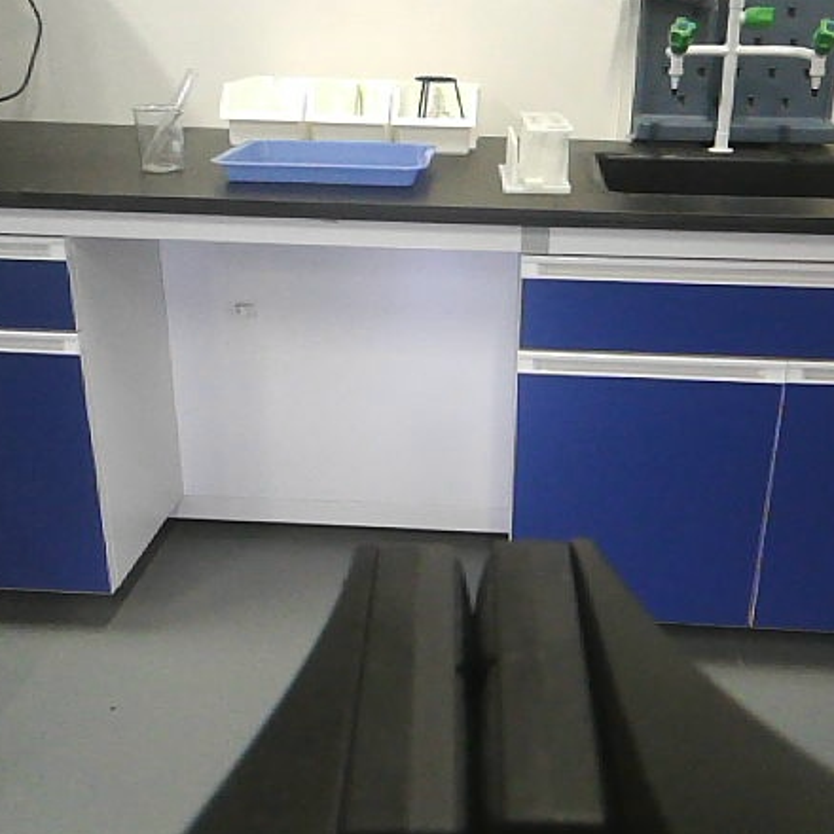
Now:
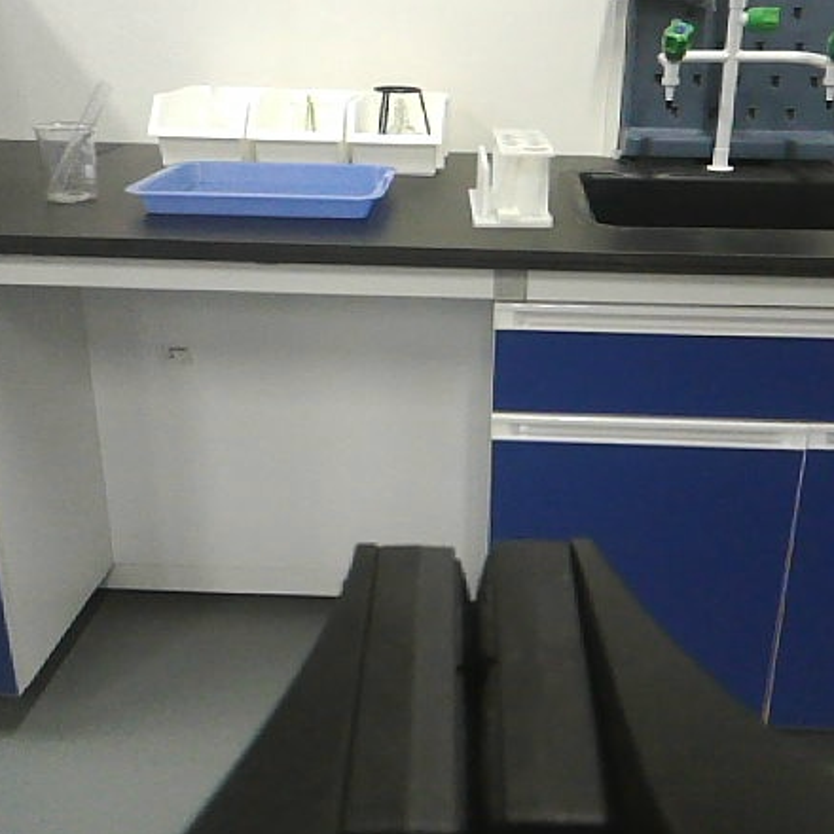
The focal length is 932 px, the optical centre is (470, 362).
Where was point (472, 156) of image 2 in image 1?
[501, 139]
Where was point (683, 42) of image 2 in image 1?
[686, 37]
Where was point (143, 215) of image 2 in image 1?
[225, 181]
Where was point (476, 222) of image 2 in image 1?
[506, 189]
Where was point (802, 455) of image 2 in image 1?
[781, 388]
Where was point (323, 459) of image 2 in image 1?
[367, 404]
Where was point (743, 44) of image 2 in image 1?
[742, 40]
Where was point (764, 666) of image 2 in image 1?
[750, 573]
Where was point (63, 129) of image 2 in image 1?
[156, 110]
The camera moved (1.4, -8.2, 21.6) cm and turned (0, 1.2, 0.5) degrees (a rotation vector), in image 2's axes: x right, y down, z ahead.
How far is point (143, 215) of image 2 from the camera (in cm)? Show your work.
In image 1: (225, 181)
Lens distortion: small
Corrected for the turn = (225, 181) rotated by (0, -1.2, -0.5) degrees = (202, 182)
Shift in x = 202 - 143 = 59 px
Pixels from centre = 202 - 470 = -268 px
Depth = (focal length * move right - pixels from centre * move ahead) / shift = (932 * 1.4 - (-268) * 21.6) / 59 = (1304.8 - (-5788.8)) / 59 = 7093.6 / 59 = 120.2 cm
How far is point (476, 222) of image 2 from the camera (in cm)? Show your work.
In image 1: (506, 189)
Lens distortion: small
Corrected for the turn = (506, 189) rotated by (0, -1.2, -0.5) degrees = (485, 189)
Shift in y = 189 - 222 = -33 px
Pixels from centre = 189 - 362 = -173 px
Depth = (focal length * move down - pixels from centre * move ahead) / shift = (932 * (-8.2) - (-173) * 21.6) / (-33) = (-7642.4 - (-3736.8)) / (-33) = -3905.6 / (-33) = 118.4 cm
